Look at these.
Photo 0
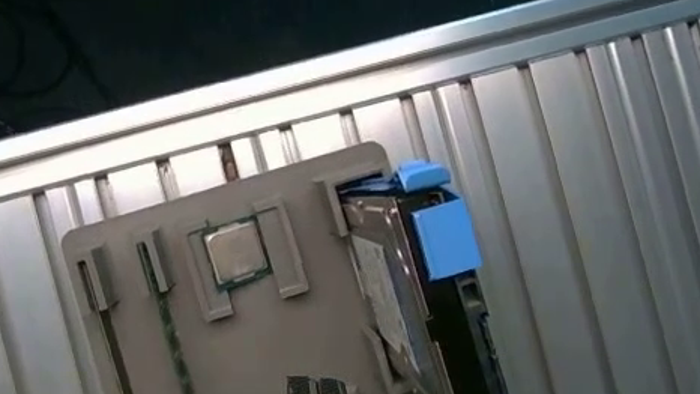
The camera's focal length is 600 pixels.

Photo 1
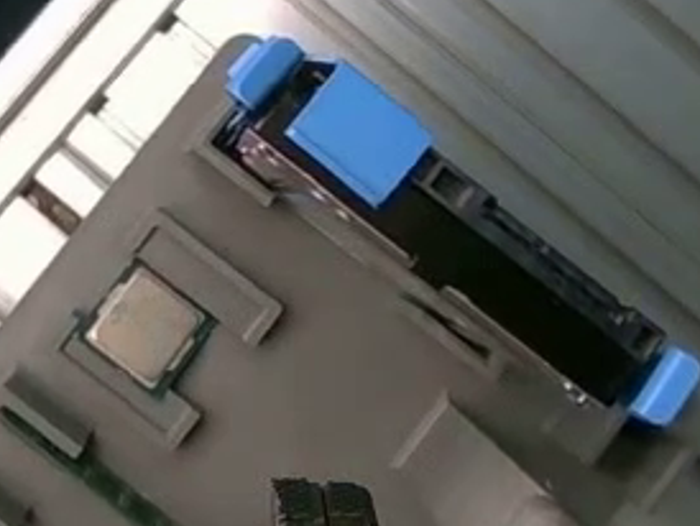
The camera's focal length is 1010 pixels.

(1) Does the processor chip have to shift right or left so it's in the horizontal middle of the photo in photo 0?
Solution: Right
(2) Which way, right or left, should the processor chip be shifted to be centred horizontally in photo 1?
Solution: Right
